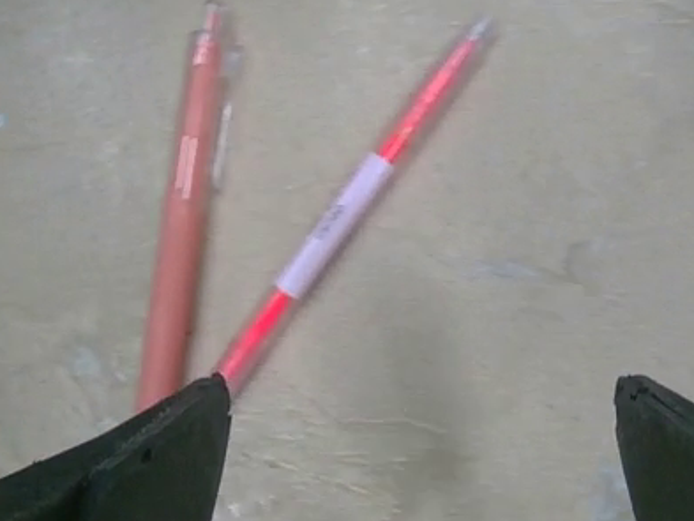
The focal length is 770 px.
the spot at (576,158) z distance from camera = 22 cm
camera range to the spot at (599,205) = 22 cm
the spot at (424,151) range from camera = 23 cm
camera range to the spot at (378,216) = 23 cm
camera range to the spot at (168,412) = 12 cm
the spot at (308,505) z-depth = 23 cm
the spot at (631,223) depth value = 22 cm
